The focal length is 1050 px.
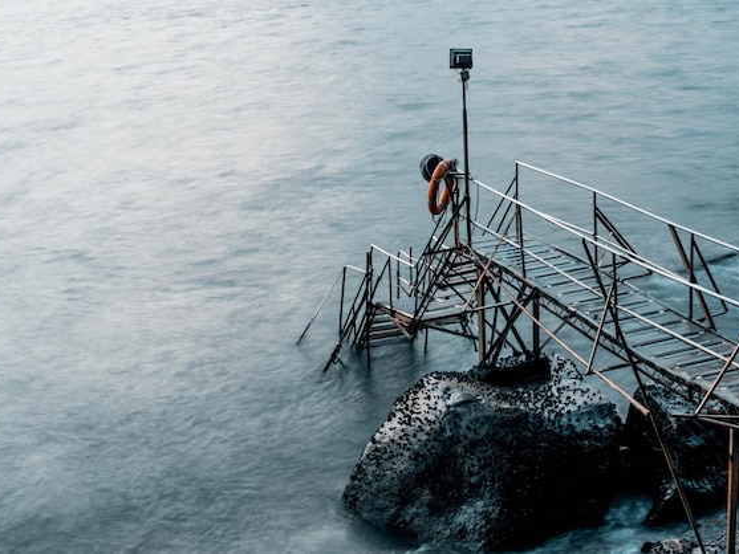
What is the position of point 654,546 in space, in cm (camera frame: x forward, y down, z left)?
(1825, 471, -498)

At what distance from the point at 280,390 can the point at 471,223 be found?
28.1 ft

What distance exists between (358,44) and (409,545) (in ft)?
187

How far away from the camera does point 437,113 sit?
55.5 meters

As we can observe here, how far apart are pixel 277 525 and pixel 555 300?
25.1 ft

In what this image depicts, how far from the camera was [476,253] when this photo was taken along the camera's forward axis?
878 inches

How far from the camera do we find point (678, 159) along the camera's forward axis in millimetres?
46031

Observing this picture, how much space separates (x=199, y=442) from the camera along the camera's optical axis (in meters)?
26.0

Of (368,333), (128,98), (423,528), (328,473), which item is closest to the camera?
(423,528)

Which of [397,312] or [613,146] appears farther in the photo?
[613,146]

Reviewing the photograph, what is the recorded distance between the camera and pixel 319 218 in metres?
42.2

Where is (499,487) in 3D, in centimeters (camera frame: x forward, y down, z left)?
(1941, 390, -241)

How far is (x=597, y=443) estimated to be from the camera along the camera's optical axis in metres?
20.2

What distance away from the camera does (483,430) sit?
20.1m

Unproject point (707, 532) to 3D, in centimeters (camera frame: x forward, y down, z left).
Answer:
(1927, 471, -623)

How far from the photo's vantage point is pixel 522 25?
75.1 metres

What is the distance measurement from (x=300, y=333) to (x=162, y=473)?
8346 millimetres

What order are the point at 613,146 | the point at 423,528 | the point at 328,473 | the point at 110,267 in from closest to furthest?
the point at 423,528, the point at 328,473, the point at 110,267, the point at 613,146

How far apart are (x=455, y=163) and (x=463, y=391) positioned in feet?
16.5

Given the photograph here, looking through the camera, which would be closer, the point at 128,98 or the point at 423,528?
the point at 423,528

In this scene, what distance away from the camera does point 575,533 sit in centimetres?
1997

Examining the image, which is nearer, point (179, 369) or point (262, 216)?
point (179, 369)

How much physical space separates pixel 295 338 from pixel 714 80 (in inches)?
1433
